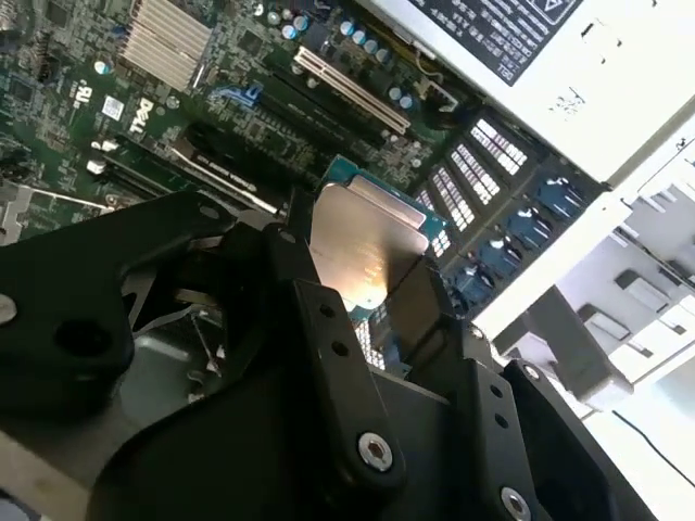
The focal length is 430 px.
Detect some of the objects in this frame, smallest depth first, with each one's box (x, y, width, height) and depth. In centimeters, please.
silver metal heatsink: [122, 0, 90, 91]; 26.5 cm
green computer motherboard: [0, 0, 479, 242]; 29.0 cm

